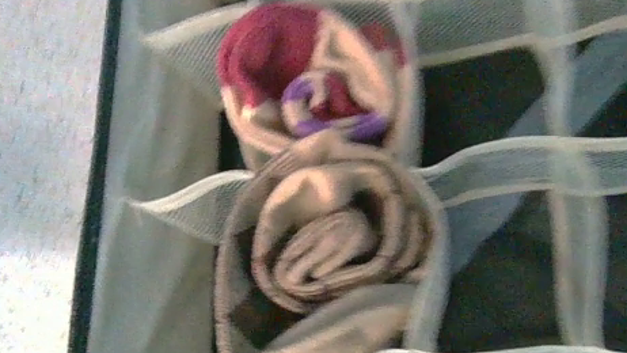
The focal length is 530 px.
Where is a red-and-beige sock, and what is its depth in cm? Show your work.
Pixel: (304, 60)
Edge pixels: (216, 64), (393, 78)
Span in pixels = √((393 - 216)² + (78 - 64)²) = 178 px
Real span ≈ 7.1 cm
Depth = focal length × real span / span in pixels = 530 × 7.1 / 178 = 21.1 cm
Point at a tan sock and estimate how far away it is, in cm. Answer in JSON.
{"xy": [331, 250], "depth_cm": 20.4}
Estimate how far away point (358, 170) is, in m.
0.202
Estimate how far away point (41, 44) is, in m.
0.381
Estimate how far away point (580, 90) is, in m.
0.279
